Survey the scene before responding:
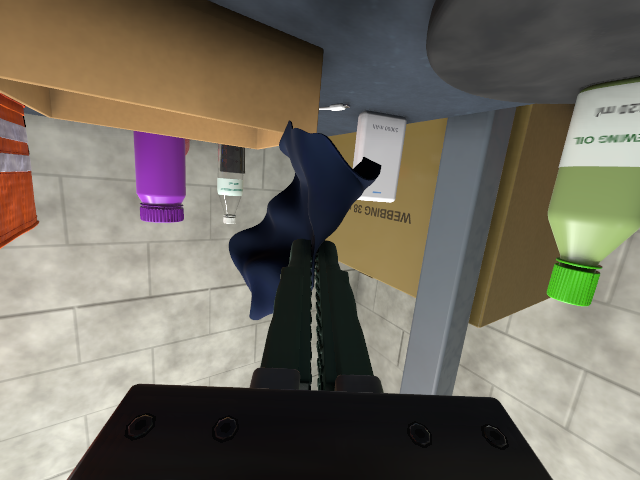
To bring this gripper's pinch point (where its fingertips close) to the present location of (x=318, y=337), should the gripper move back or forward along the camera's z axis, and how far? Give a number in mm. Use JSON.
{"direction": "back", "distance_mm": 70}

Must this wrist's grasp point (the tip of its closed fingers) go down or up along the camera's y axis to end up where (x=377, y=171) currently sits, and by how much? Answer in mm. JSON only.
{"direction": "up", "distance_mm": 40}

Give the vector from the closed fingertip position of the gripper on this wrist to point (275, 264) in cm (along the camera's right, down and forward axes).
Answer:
(-2.6, 0.9, 1.1)

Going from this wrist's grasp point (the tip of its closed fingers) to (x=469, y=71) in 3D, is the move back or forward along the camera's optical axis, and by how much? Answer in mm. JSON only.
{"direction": "forward", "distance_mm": 27}

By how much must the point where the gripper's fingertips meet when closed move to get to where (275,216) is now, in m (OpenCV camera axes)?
(-0.025, -0.023, 0.009)

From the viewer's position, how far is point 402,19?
170 millimetres

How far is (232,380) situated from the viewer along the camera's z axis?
1206mm

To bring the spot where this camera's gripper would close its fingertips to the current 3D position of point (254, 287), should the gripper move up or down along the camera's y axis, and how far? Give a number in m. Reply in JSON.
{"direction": "down", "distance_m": 0.025}

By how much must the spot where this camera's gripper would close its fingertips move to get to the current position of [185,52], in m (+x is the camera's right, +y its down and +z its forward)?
(-0.081, -0.126, 0.000)

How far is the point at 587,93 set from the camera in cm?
19.8

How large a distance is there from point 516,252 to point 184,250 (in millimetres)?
979

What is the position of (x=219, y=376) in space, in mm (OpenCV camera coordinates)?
(-438, 595, 1165)

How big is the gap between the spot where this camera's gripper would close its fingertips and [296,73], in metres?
0.14

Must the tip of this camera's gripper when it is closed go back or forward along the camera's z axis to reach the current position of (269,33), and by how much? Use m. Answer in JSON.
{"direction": "forward", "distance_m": 0.024}

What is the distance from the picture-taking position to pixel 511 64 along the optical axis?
0.18m

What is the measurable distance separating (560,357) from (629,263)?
322 mm

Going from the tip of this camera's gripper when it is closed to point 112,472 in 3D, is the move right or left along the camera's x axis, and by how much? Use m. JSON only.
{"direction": "left", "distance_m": 0.028}

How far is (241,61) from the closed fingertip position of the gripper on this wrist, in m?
0.14

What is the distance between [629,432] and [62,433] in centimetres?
167.3

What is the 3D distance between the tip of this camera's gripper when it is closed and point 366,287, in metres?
1.35
